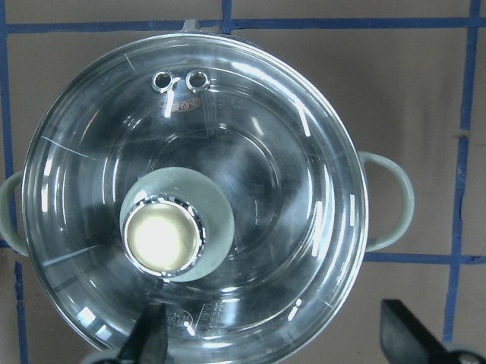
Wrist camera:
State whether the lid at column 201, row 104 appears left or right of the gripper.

Easy: left.

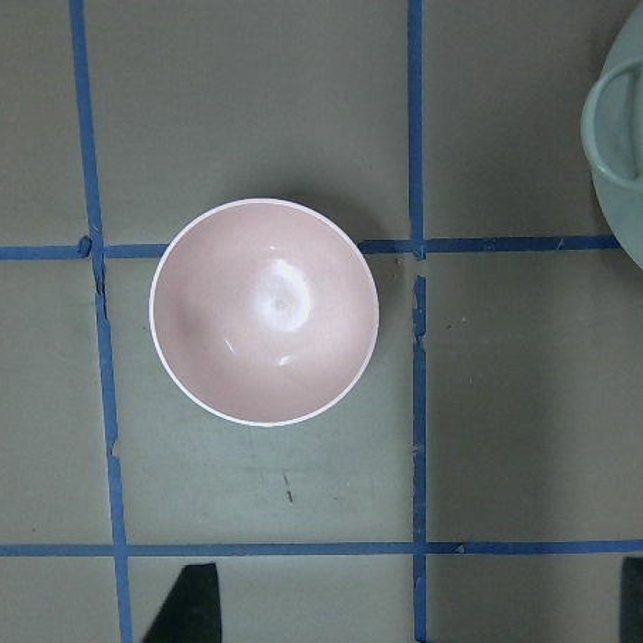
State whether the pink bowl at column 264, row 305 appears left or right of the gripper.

Easy: left.

